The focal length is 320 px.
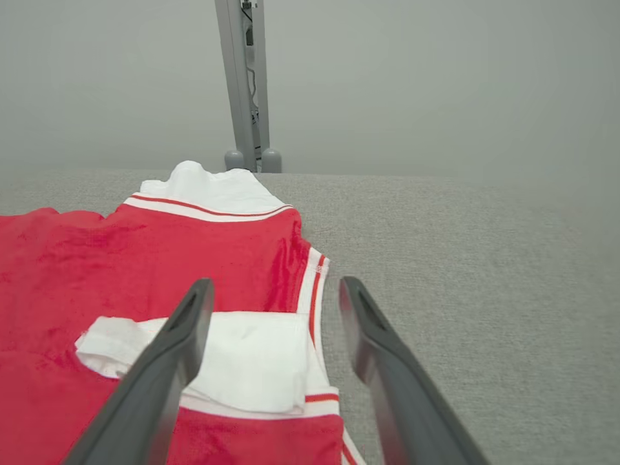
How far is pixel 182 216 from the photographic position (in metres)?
0.276

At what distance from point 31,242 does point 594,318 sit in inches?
17.82

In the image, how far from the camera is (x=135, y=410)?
2.34 inches

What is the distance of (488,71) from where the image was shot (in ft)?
1.712

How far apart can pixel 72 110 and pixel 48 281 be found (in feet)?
1.628

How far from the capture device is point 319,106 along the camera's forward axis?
571 mm

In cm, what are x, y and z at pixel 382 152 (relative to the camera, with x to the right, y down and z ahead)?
(13.6, -15.2, 63.2)

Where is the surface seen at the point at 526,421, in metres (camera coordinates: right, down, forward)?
(0.121, 0.106, 0.190)

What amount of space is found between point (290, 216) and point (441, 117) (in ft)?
1.396

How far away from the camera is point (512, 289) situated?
262 mm

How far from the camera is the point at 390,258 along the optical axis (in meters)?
0.274

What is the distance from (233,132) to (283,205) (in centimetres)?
35.2

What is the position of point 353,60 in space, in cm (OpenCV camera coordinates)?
(6.8, -27.3, 51.4)

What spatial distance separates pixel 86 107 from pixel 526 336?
0.719m

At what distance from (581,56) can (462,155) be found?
212 millimetres

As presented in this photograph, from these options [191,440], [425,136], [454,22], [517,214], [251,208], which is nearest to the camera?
[191,440]

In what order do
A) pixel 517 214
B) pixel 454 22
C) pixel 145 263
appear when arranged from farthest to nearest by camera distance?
1. pixel 454 22
2. pixel 517 214
3. pixel 145 263

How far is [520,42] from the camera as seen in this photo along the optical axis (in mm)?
491

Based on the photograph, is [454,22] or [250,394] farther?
[454,22]

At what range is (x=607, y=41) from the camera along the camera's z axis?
485 millimetres

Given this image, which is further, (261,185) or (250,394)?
(261,185)

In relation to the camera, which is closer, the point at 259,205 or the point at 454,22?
the point at 259,205

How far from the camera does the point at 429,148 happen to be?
623 millimetres
